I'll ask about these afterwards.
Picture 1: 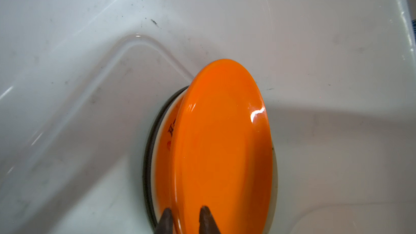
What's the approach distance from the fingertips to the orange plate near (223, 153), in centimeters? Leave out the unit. 5.8
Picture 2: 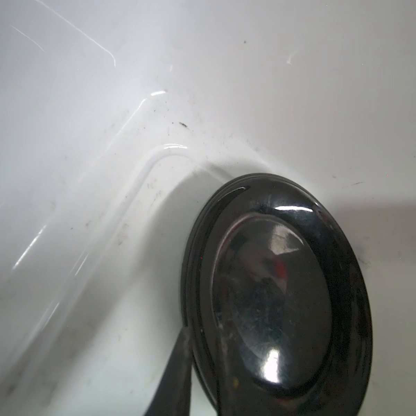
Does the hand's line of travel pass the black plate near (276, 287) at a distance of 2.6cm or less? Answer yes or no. No
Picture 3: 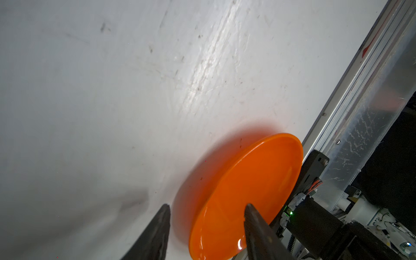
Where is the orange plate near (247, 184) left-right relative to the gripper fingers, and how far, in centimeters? right 4.5
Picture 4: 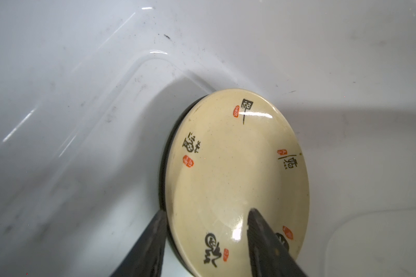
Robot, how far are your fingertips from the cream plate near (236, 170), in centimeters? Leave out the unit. 7.7
